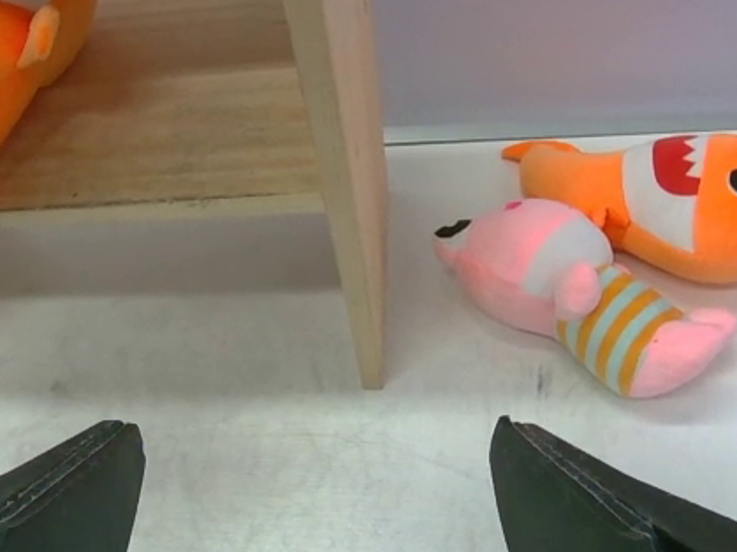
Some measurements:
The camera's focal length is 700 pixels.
> If a person looks straight into the lens, is the orange fish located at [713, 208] on their left side relative to the upper-centre striped doll?
yes
> Is the x-value of the orange fish larger than that of the upper-centre striped doll in the image?
yes
